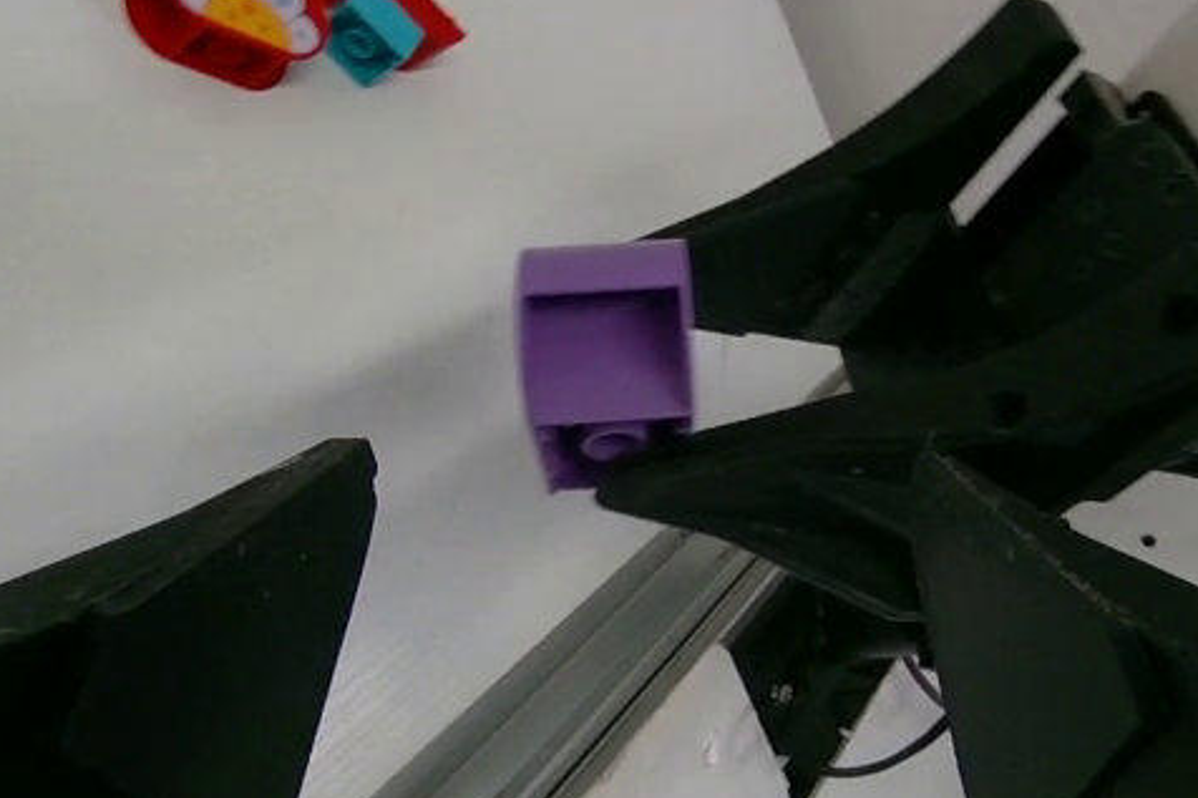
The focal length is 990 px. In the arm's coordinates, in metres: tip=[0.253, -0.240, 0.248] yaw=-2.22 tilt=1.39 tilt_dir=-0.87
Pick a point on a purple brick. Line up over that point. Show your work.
Purple brick: at (605, 310)
Going straight down, the gripper lands at: (42, 614)
Offset right in the image ≈ 0.014 m
Offset up in the image ≈ 0.038 m
Image right, in the arm's axes = (cos(yaw), sin(yaw)) = (cos(-2.22), sin(-2.22)) = (-0.605, -0.797)
Image up, in the arm's axes = (-sin(yaw), cos(yaw)) = (0.797, -0.605)
Move = offset right × image right + offset up × image up = 0.014 × (-0.605, -0.797) + 0.038 × (0.797, -0.605) = (0.022, -0.034) m
Goal = tip + move = (0.253, -0.240) + (0.022, -0.034) = (0.275, -0.274) m
Distance to move = √(0.022² + (-0.034)²) = 0.040 m
Lined up already (within 0.02 m)? 0.040 ≥ 0.02, so no
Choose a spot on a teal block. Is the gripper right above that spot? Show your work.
Teal block: at (376, 36)
Going straight down, the gripper lands at: (42, 614)
Offset right in the image ≈ 0.056 m
Offset up in the image ≈ 0.235 m
Image right, in the arm's axes = (cos(yaw), sin(yaw)) = (cos(-2.22), sin(-2.22)) = (-0.605, -0.797)
Image up, in the arm's axes = (-sin(yaw), cos(yaw)) = (0.797, -0.605)
Move = offset right × image right + offset up × image up = 0.056 × (-0.605, -0.797) + 0.235 × (0.797, -0.605) = (0.153, -0.187) m
Goal = tip + move = (0.253, -0.240) + (0.153, -0.187) = (0.406, -0.427) m
Distance to move = √(0.153² + (-0.187)²) = 0.242 m
Lined up (within 0.02 m)? 0.242 ≥ 0.02, so no
